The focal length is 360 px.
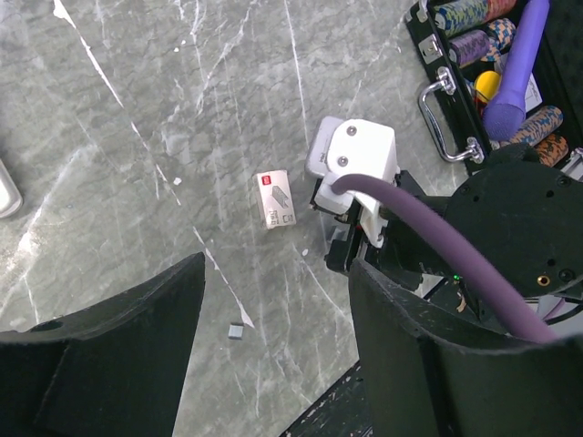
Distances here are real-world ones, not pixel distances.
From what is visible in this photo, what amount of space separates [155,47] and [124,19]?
3.2cm

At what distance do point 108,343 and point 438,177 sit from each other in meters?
0.46

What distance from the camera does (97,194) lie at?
11.24 inches

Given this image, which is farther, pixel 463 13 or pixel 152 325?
pixel 463 13

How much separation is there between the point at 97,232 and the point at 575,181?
0.994 feet

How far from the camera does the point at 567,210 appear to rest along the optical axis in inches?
5.26

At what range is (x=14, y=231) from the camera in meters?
0.26

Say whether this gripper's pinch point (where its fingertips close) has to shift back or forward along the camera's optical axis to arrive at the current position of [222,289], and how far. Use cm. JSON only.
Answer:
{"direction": "forward", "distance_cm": 17.6}

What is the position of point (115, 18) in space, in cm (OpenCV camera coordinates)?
(-15.0, -17.3, 30.2)

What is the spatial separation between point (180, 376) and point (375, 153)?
0.15m

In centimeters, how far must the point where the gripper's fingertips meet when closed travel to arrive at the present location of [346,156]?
8.2

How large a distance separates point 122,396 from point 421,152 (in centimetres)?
44.4

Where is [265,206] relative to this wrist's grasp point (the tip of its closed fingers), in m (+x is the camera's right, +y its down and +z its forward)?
(-0.017, -0.031, 0.183)

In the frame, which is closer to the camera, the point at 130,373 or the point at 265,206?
the point at 130,373

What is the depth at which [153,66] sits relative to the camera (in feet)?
1.03

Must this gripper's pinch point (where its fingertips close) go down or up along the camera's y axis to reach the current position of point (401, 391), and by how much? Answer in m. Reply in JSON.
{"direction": "down", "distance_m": 0.020}

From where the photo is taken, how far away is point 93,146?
0.943 ft

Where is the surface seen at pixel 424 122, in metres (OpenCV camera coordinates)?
(0.174, -0.128, 0.460)

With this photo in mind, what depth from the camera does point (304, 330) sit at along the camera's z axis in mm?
359

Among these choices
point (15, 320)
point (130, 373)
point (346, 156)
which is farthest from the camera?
point (15, 320)

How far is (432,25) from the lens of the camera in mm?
427

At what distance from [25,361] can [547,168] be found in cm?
17.1

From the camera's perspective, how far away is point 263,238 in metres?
0.35

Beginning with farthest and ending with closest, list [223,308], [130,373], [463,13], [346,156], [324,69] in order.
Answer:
[463,13]
[324,69]
[223,308]
[346,156]
[130,373]

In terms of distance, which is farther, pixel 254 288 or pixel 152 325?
pixel 254 288

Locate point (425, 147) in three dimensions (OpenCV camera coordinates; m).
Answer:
(0.174, -0.094, 0.456)

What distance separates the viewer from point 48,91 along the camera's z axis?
0.28 m
